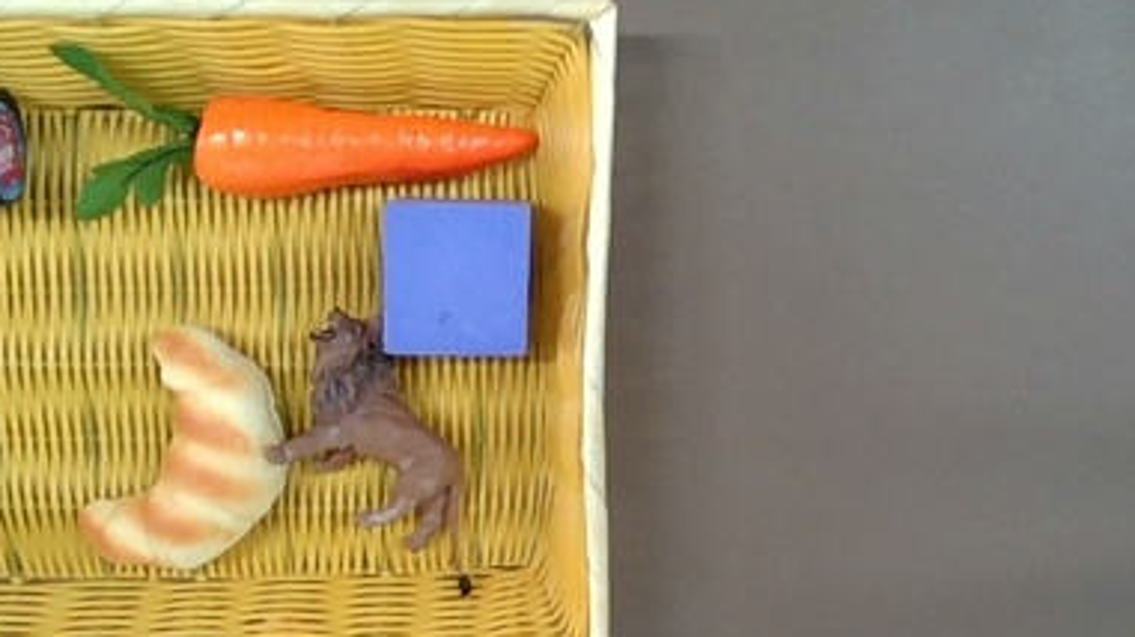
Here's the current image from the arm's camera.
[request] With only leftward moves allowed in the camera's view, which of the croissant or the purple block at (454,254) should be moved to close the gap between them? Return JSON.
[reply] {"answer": "the purple block"}
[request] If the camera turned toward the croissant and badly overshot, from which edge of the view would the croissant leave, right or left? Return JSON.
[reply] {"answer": "right"}
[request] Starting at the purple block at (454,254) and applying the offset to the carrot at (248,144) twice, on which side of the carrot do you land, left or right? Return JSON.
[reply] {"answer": "left"}
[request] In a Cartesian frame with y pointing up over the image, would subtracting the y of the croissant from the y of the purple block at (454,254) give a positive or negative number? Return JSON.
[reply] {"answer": "positive"}
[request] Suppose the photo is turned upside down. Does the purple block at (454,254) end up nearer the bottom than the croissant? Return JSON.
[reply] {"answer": "yes"}
